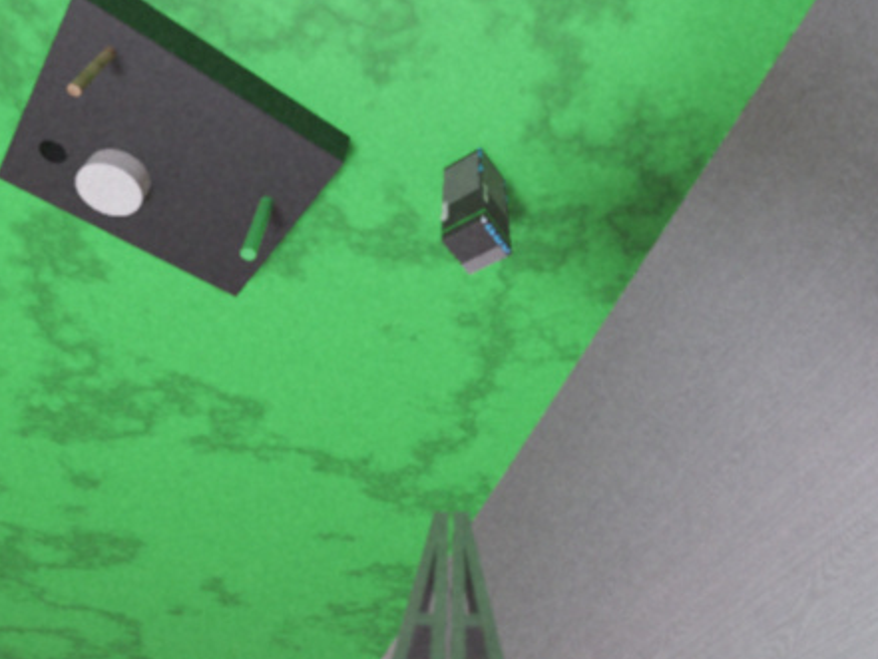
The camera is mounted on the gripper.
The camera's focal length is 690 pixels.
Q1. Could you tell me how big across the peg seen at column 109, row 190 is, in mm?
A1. about 27 mm

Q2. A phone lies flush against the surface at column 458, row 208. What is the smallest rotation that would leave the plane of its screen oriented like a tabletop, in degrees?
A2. about 90 degrees

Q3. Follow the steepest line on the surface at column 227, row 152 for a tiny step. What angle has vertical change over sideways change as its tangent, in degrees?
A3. about 0 degrees

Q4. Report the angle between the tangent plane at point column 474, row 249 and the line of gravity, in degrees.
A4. about 90 degrees

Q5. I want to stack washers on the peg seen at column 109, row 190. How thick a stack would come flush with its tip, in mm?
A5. about 12 mm

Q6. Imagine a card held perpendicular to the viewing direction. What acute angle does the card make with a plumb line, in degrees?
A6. about 45 degrees

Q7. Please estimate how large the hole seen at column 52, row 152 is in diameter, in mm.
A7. about 12 mm

